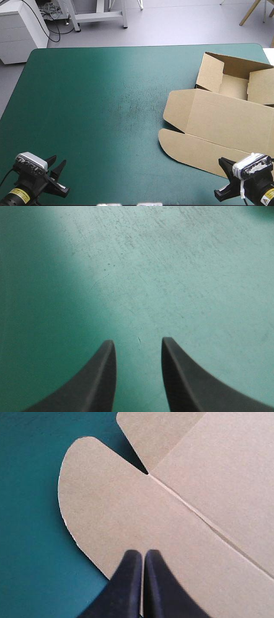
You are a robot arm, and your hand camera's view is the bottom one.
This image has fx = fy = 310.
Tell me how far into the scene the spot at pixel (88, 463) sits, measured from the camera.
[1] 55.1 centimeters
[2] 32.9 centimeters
2
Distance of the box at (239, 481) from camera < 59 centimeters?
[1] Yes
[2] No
1
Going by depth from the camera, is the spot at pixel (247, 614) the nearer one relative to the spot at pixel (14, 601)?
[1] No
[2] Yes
2
